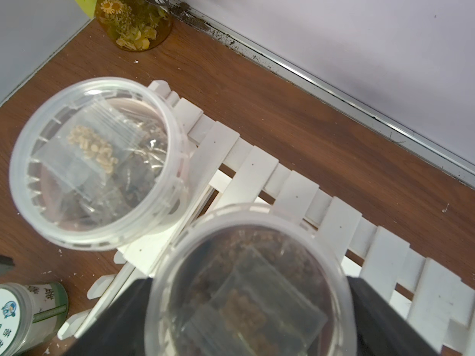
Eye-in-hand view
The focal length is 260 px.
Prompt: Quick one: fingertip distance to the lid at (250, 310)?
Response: 1.3 cm

